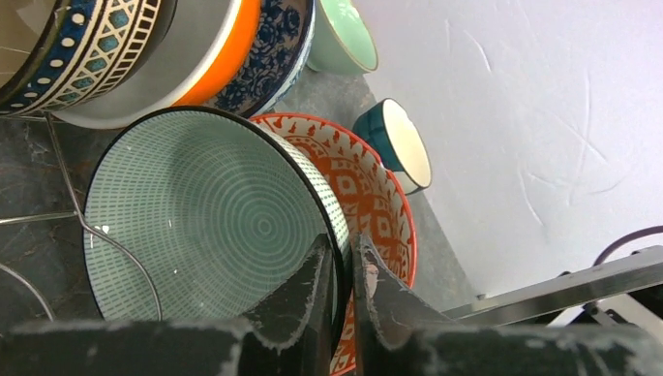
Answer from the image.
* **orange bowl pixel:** x=223, y=27
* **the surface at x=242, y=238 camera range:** 19 cm
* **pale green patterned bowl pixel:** x=202, y=222
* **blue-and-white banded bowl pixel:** x=106, y=17
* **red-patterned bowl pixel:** x=371, y=193
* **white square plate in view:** no
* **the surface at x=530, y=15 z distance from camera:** 55 cm
